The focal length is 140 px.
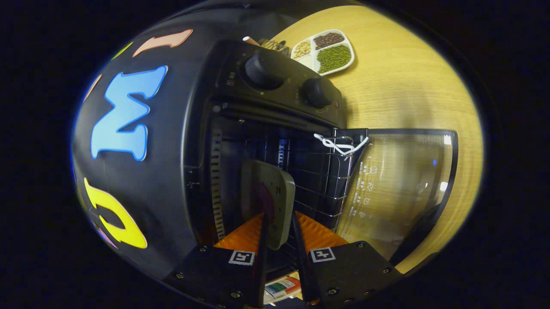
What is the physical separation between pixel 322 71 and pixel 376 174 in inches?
8.07

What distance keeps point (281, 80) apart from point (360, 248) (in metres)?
0.142

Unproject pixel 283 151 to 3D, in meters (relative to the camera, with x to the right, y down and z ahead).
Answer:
(0.012, -0.012, 0.227)

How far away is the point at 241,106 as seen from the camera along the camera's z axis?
0.084 metres

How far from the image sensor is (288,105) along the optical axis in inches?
4.08

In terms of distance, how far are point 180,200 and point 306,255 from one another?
0.294 ft

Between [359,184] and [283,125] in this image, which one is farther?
[359,184]

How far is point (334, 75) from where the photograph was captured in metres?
0.178

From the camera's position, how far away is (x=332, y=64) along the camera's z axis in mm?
165

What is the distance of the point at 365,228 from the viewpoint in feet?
0.460

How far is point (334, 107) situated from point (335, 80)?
3.54 inches

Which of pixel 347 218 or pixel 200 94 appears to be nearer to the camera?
pixel 200 94

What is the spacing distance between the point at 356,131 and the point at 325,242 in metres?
0.122

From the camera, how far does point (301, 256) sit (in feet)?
0.205

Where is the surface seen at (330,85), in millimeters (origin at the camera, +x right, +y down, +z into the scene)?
(55, -85, 116)

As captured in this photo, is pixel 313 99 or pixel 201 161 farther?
pixel 313 99

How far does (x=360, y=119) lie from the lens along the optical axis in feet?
0.518

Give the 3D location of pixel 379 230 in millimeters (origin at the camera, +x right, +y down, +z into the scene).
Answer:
(139, 113, 121)

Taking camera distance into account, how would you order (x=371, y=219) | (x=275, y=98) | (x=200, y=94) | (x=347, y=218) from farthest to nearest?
(x=347, y=218) > (x=371, y=219) > (x=275, y=98) > (x=200, y=94)

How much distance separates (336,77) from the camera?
0.177 m

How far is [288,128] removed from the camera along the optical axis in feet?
0.393

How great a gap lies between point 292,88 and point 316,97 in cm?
2.5

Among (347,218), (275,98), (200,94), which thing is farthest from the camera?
(347,218)
